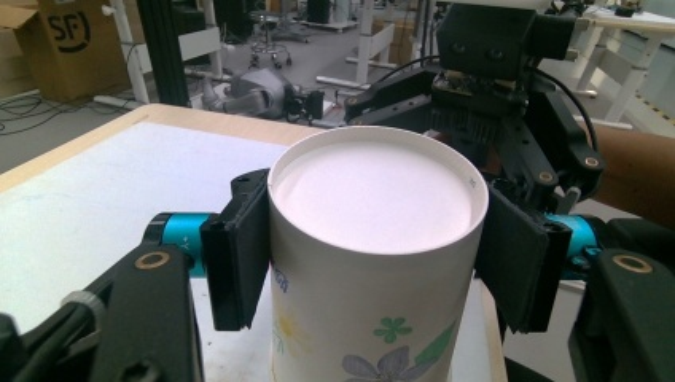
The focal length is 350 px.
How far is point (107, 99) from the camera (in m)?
2.001
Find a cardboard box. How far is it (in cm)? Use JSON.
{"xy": [64, 31], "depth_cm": 184.6}
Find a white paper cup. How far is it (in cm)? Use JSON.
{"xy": [378, 194], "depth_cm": 9.0}
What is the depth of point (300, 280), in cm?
8.0
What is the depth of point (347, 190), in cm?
9.1
